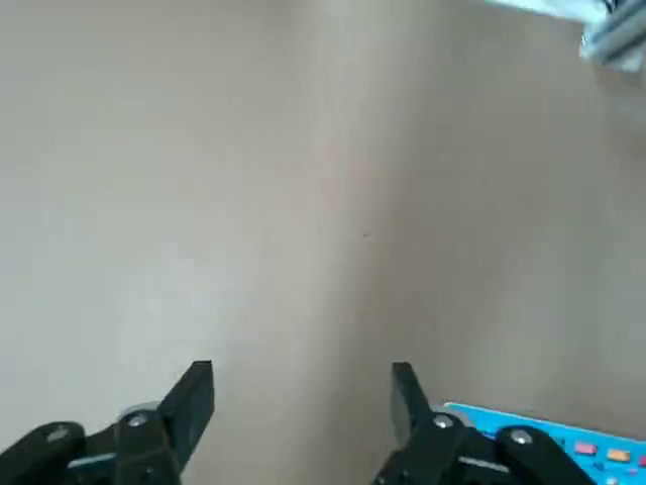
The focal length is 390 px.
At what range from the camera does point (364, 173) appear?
46.2 centimetres

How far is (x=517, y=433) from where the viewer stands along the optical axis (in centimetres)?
9.5

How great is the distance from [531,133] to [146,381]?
544 mm

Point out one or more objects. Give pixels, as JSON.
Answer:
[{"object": "board", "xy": [545, 429]}]

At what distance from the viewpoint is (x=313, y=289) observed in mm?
464

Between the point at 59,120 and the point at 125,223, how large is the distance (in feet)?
0.482

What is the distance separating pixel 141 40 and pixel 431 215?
402 millimetres

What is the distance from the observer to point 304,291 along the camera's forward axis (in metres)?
0.464

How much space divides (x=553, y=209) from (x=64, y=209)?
1.913 feet

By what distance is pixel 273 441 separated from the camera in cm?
46.6

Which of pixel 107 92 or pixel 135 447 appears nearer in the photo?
pixel 135 447

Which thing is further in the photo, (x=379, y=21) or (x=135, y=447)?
(x=379, y=21)

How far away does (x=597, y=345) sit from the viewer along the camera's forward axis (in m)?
0.463

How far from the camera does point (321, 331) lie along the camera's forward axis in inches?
18.29

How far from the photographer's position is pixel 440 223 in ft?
1.515

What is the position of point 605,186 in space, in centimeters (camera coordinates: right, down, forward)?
(33.2, -7.3, 46.0)

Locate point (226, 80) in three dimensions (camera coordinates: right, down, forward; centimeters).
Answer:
(-11.6, -19.8, 46.1)
